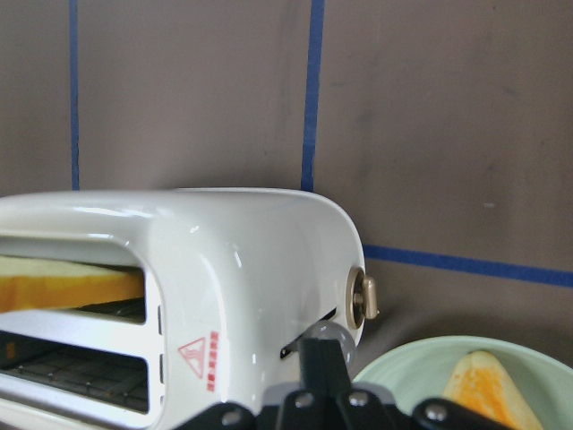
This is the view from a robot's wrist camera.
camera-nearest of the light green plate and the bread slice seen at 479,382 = bread slice
